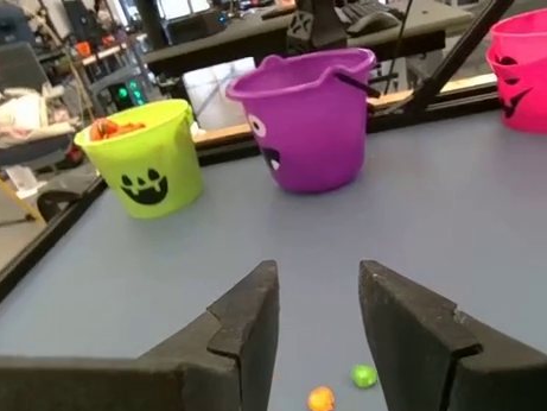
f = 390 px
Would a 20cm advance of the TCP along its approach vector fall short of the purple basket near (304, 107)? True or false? true
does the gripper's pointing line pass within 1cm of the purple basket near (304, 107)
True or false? false
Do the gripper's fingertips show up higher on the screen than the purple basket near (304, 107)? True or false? false
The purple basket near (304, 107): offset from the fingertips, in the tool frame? right 0.7cm; up 2.8cm; forward 29.0cm
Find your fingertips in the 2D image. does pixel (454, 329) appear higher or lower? lower
